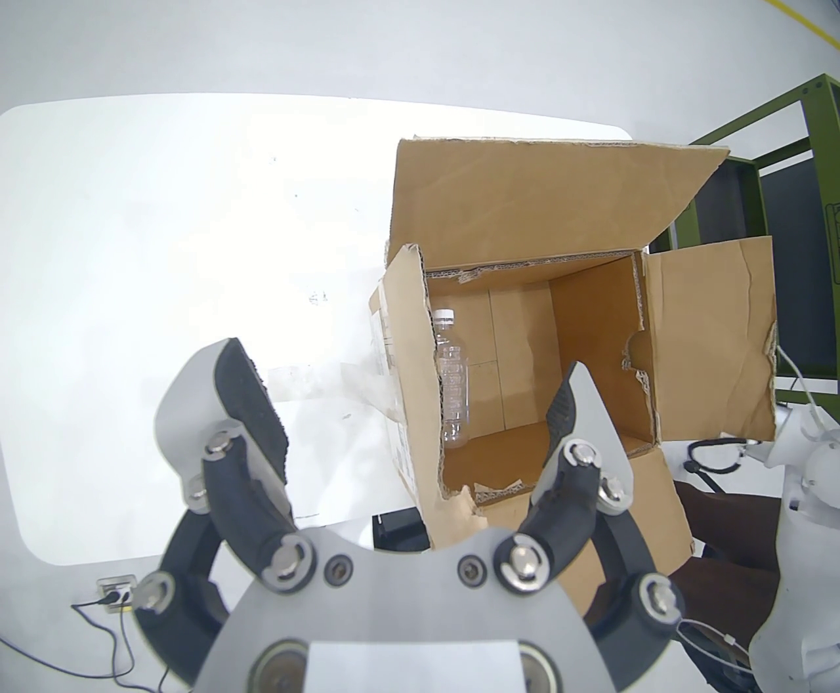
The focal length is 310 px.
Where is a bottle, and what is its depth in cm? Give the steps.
Location: (450, 354)
Edge pixels: (447, 309), (458, 446)
Size in pixels = √((458 − 447)² + (446 − 309)²) = 137 px
Real size ≈ 19.1 cm
Depth = focal length × real size ÷ size in pixels = 310 × 19.1 ÷ 137 = 43.2 cm
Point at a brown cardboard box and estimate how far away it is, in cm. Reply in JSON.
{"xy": [532, 237], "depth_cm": 28.9}
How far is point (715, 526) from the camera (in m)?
0.730
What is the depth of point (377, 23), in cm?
102.7
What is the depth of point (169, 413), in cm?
8.5
